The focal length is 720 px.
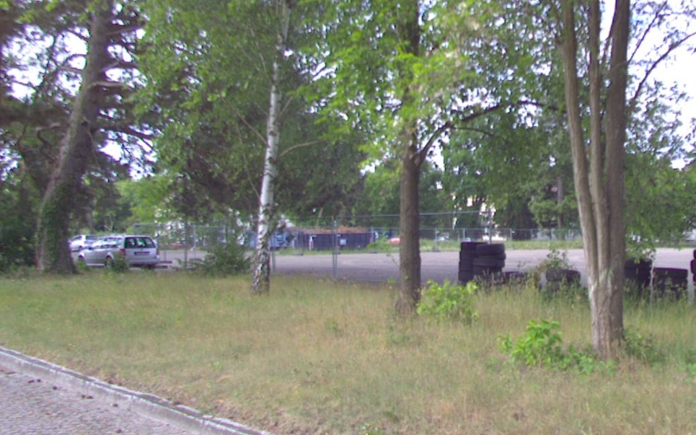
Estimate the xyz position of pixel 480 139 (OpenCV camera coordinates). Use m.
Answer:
(1.80, -1.02, 9.53)

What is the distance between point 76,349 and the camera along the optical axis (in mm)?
9296

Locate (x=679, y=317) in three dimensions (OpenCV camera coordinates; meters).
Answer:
(4.41, 1.29, 9.00)

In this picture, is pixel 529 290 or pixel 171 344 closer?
pixel 171 344

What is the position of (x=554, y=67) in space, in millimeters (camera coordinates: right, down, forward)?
(2011, -1422, 6768)

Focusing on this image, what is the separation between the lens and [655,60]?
6.81 metres

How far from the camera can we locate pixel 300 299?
13187 millimetres

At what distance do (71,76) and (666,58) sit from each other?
975 inches

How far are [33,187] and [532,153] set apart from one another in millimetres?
22561

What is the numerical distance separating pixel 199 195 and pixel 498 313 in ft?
71.8

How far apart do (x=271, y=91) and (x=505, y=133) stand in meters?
5.69

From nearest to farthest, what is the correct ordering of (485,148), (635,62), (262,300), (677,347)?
1. (635,62)
2. (677,347)
3. (485,148)
4. (262,300)

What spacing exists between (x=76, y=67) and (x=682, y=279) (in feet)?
76.3

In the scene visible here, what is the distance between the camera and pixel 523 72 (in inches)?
265

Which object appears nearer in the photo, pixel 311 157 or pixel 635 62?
pixel 635 62

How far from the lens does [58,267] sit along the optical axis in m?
21.7

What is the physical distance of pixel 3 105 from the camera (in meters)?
20.7

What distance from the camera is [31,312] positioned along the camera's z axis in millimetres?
12689

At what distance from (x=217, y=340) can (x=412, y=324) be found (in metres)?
2.40

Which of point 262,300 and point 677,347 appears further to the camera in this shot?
point 262,300

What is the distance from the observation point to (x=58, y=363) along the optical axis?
8.93 metres

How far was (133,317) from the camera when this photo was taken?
38.6 feet

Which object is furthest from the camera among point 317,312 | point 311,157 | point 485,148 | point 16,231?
point 16,231
